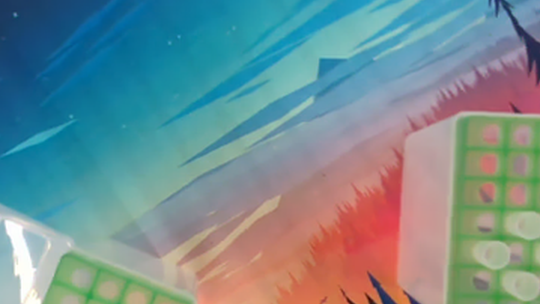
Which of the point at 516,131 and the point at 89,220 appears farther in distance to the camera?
the point at 89,220

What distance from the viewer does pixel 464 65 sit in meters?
0.55

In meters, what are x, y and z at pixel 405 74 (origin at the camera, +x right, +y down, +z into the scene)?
(0.103, -0.059, 0.543)

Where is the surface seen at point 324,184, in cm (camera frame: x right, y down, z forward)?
(4.2, 2.5, 53.6)

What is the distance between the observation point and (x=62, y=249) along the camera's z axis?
0.39 m

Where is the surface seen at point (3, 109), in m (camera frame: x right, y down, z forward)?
(-0.208, -0.034, 0.521)

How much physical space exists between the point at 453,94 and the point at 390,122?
52 mm

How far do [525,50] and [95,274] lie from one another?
14.46 inches

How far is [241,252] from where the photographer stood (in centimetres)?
53.0

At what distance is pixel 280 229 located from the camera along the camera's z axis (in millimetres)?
532

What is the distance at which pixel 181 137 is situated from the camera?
20.86 inches

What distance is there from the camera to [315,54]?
0.54 meters

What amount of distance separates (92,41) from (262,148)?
0.513ft

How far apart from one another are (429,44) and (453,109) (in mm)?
53

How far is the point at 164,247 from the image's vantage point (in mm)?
525

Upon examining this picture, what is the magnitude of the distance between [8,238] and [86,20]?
0.592ft

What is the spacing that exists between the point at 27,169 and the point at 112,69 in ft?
0.34

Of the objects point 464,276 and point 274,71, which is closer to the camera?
point 464,276

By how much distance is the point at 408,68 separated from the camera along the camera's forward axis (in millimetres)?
543

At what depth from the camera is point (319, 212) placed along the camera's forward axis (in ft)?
1.75
